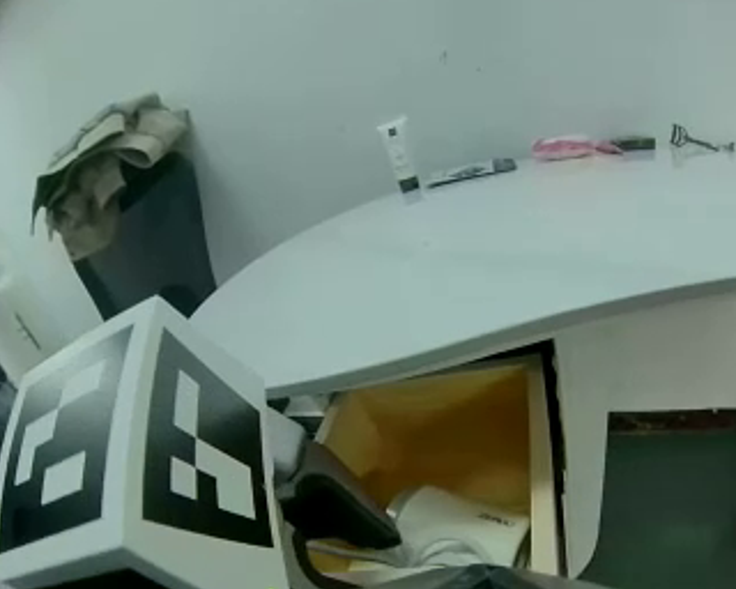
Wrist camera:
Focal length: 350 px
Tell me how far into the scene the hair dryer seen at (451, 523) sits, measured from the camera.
Roughly 20.4 cm

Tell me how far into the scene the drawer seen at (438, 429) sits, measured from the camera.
Roughly 36.9 cm

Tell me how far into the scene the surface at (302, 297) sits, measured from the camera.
Roughly 28.0 cm

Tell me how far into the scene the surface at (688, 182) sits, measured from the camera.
Roughly 24.8 cm

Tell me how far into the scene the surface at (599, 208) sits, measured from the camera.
Roughly 23.9 cm

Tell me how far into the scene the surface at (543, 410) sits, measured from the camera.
Roughly 23.5 cm

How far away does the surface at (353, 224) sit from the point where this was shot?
Roughly 49.7 cm

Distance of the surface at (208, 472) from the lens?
Roughly 8.5 cm

